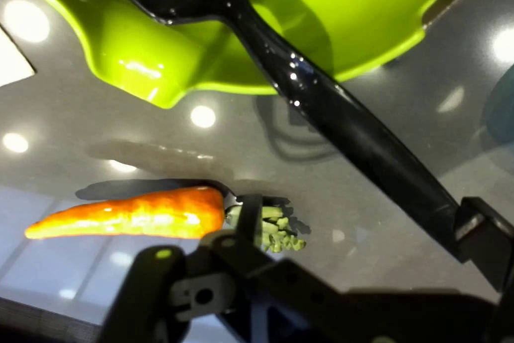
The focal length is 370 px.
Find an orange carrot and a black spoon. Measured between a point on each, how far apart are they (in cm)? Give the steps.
Orange carrot: pixel (180, 213), depth: about 26.9 cm
Black spoon: pixel (335, 113), depth: about 13.0 cm
Offset across the image: about 11.1 cm
Depth offset = 26.9 - 13.0 = 13.9 cm
Distance = sqrt(offset across the image^2 + depth offset^2) = sqrt(11.1^2 + 13.9^2) = 17.8 cm
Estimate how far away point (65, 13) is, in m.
0.13
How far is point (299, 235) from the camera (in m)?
0.34
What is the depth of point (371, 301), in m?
0.09
